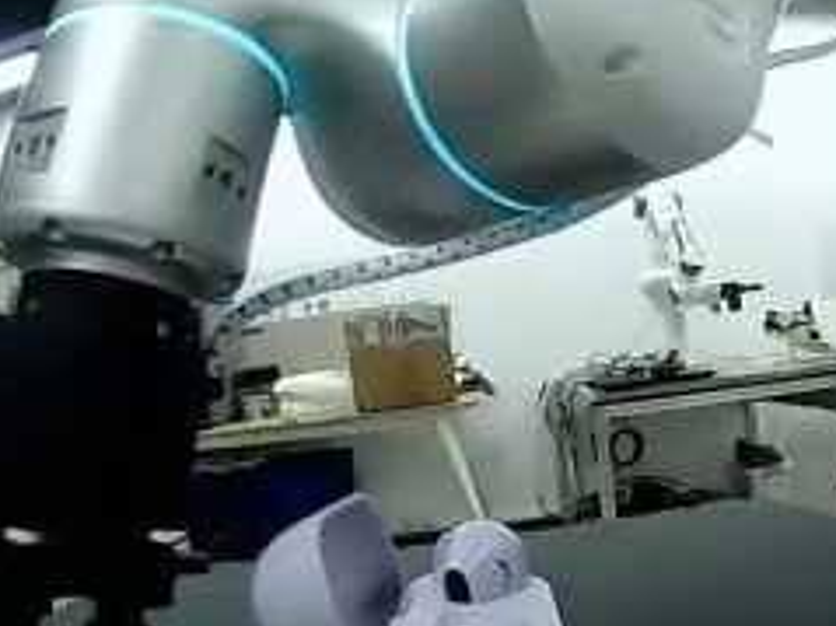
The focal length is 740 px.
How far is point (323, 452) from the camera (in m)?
2.944
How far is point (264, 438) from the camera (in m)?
2.506
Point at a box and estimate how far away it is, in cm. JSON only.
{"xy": [393, 347], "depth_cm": 243.7}
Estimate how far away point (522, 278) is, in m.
3.093
